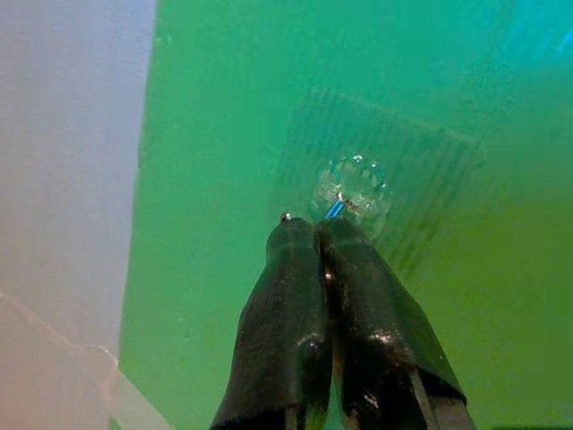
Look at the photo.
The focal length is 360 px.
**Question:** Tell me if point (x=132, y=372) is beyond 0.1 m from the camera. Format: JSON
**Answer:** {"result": true}

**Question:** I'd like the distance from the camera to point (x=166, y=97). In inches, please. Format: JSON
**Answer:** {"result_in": 6.0}

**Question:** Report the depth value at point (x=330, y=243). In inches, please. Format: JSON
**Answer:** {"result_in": 3.4}

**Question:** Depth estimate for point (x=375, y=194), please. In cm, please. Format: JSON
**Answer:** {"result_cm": 11.1}

